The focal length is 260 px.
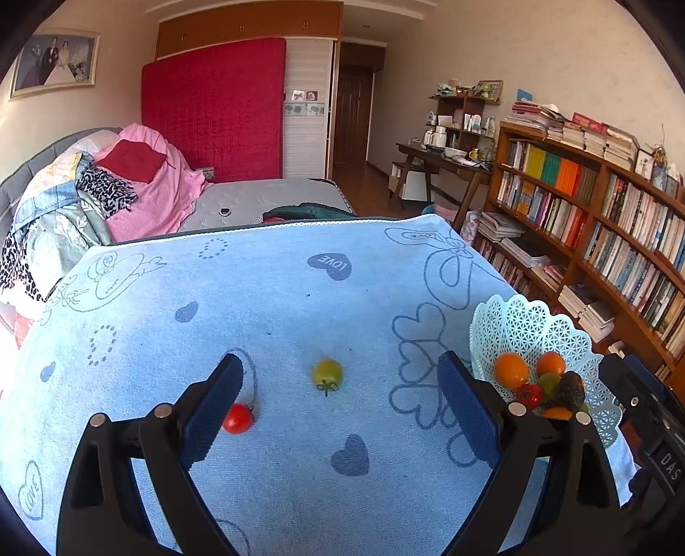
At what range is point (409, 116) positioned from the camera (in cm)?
304.5

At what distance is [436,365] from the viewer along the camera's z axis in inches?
9.93

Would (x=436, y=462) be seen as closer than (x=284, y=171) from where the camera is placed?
Yes

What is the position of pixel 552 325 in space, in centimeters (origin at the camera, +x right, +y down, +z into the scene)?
(26.8, 5.5, 25.0)

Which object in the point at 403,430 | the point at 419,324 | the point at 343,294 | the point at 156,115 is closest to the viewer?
the point at 403,430

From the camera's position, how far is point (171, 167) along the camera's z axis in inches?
56.48

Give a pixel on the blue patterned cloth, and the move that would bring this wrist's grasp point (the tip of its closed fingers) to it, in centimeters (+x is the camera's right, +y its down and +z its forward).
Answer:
(274, 300), offset (-8.1, -1.3, 19.2)

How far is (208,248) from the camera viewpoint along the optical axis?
16.54 inches

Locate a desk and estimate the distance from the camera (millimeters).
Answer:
(445, 163), 1626 millimeters

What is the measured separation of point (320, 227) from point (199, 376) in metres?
0.362

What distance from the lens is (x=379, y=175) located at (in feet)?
13.668

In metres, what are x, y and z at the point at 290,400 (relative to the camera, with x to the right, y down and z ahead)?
(-0.044, 0.105, 0.216)

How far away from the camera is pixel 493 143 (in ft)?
5.342

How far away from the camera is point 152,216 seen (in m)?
1.053

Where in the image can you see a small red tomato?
(238,418)

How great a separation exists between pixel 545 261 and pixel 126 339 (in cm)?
181.8

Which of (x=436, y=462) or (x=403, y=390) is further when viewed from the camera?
(x=403, y=390)

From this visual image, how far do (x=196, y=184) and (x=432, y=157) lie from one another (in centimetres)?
183.0

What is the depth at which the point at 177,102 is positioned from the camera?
2038mm

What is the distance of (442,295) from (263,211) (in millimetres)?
1342

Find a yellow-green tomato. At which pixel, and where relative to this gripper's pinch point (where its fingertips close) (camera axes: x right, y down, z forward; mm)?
(326,373), offset (-11, 44, 88)
